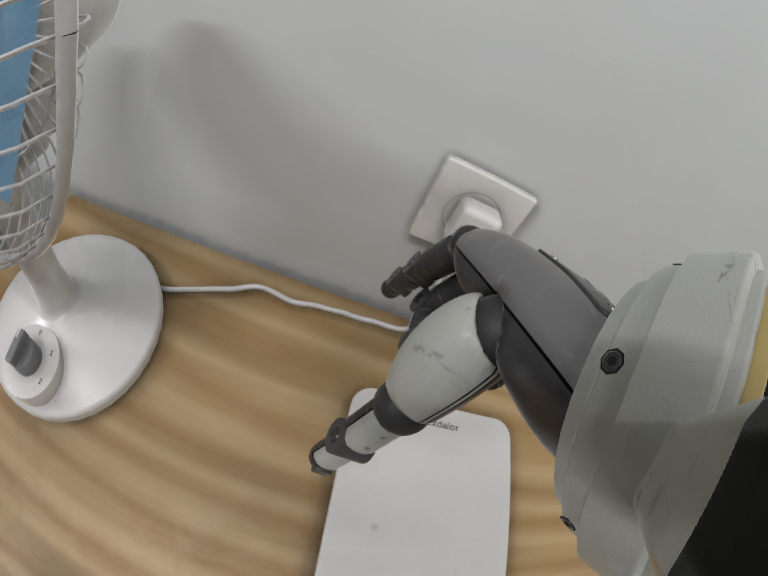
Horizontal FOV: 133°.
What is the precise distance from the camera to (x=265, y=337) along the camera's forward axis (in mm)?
298

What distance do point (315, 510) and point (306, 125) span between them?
0.31 m

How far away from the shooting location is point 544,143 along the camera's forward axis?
0.705 feet

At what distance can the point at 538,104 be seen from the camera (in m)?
0.19

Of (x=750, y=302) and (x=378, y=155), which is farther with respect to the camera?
(x=378, y=155)

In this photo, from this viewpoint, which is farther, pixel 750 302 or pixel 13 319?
pixel 13 319

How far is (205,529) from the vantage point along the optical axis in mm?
175

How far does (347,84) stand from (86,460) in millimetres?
359

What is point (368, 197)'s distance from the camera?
0.913ft

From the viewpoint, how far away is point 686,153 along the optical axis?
0.18 m

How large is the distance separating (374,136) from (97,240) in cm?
31.2

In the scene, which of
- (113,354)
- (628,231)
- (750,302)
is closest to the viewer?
(750,302)

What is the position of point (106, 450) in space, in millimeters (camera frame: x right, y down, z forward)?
(-223, 131, 176)

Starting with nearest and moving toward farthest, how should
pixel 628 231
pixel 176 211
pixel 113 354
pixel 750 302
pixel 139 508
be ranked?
1. pixel 750 302
2. pixel 139 508
3. pixel 113 354
4. pixel 628 231
5. pixel 176 211

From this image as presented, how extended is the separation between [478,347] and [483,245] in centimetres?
3.5

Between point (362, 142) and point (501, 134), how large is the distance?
0.352 feet

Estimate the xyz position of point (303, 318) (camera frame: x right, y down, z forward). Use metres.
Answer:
(-0.082, 0.031, 0.327)

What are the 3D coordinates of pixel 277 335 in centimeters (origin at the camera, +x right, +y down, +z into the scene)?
(-10.2, 4.6, 30.4)

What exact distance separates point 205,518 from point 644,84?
462 millimetres

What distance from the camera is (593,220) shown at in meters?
0.25

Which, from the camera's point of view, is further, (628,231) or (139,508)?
(628,231)

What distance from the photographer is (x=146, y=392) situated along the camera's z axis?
0.22 meters

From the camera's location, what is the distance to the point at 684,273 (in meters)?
0.03
